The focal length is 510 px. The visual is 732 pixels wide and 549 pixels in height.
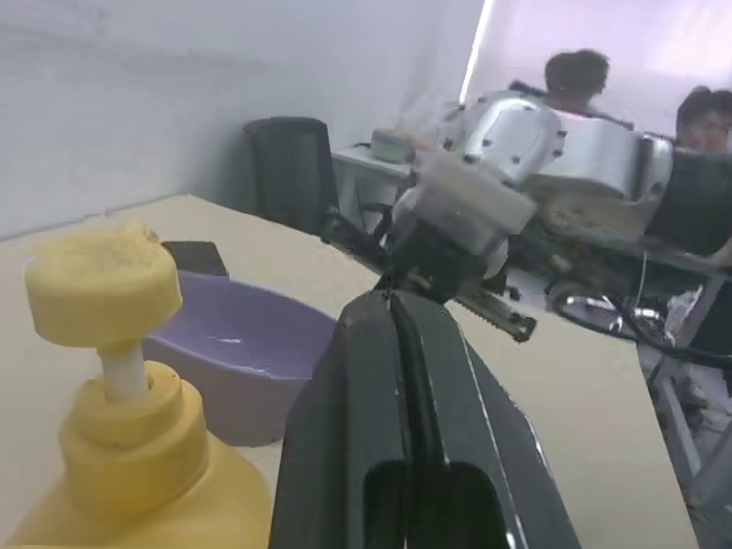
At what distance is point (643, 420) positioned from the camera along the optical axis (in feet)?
1.785

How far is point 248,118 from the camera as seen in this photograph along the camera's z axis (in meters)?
0.944

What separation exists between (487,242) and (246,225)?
0.663m

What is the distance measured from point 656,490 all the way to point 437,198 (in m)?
0.385

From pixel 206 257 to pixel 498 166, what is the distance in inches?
21.43

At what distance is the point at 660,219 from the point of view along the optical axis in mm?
278

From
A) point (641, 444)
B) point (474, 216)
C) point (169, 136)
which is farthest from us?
point (169, 136)

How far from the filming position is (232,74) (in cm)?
87.8

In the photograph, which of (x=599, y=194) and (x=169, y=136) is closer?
(x=599, y=194)

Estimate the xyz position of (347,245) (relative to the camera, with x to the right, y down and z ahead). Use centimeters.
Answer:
(-1.0, -1.6, 27.3)

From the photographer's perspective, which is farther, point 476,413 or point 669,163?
point 669,163

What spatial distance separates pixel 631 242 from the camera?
0.957 feet

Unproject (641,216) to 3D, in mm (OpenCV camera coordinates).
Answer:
(148, -31, 275)

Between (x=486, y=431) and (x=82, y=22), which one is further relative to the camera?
(x=82, y=22)

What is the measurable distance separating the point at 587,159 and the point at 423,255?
0.315 feet

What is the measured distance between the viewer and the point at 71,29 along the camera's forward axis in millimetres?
607

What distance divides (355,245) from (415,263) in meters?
0.037

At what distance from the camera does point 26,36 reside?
56.0 cm

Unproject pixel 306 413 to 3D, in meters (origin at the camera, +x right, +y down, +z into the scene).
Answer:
(-0.008, 0.018, 0.067)

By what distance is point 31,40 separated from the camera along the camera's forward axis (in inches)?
22.30

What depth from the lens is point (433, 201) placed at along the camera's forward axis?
0.237m

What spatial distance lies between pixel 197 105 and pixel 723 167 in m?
0.770

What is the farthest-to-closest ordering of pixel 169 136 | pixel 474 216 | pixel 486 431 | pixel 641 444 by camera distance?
1. pixel 169 136
2. pixel 641 444
3. pixel 474 216
4. pixel 486 431
